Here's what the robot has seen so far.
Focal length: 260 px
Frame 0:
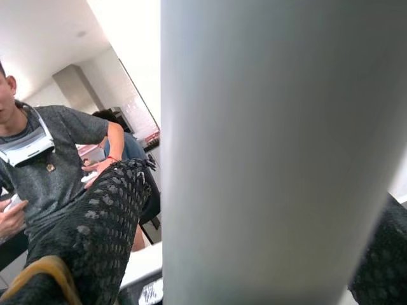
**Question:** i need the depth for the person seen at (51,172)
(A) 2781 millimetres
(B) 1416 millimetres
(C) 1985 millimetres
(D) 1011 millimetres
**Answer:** D

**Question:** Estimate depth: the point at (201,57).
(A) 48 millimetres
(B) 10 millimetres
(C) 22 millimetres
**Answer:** A

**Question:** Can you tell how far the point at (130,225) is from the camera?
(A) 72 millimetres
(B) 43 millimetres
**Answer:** A

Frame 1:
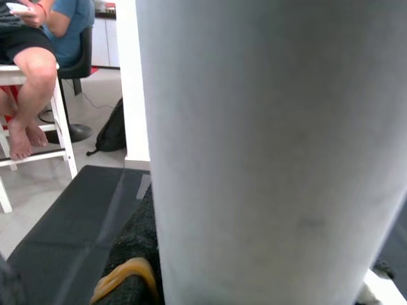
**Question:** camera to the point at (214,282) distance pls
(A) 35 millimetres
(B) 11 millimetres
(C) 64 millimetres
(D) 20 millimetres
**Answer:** C

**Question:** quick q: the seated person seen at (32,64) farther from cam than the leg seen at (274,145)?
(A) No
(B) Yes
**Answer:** B

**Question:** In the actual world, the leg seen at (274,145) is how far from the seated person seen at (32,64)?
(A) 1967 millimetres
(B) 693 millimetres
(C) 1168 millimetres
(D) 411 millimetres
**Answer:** C

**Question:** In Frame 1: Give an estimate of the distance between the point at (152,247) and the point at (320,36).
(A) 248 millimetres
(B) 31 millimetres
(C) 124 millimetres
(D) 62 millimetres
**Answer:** D

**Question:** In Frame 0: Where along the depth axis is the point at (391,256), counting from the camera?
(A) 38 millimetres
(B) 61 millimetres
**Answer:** B

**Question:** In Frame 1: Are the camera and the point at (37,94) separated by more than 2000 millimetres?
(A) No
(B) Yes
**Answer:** A

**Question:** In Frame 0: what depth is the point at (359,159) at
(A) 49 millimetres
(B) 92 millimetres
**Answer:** A

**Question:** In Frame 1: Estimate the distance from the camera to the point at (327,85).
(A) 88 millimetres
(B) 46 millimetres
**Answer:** B

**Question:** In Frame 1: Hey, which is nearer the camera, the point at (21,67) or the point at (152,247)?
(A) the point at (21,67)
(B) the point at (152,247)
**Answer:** B

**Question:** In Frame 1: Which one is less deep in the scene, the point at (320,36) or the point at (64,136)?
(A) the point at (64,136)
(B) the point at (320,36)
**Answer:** B

